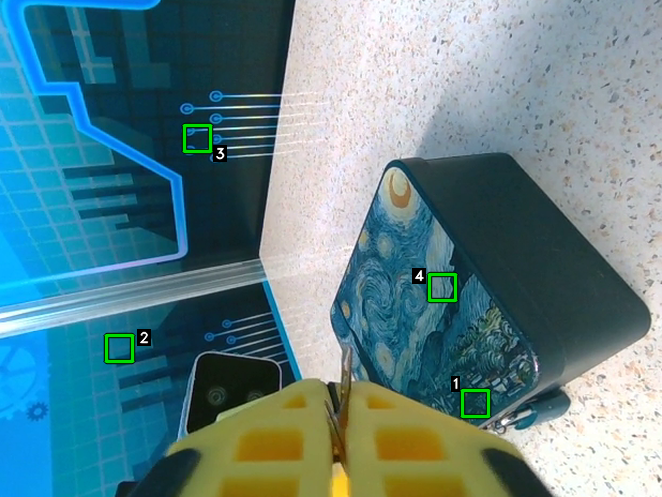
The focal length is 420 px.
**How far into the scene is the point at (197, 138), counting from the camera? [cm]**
About 62.0 cm.

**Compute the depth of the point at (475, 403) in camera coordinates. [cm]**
The camera is 19.1 cm from the point at (475, 403).

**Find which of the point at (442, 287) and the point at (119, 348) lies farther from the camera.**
Looks like the point at (119, 348).

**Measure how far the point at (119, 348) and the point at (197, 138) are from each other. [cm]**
~43.4 cm

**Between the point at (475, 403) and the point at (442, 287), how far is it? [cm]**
I'd say 5.5 cm.

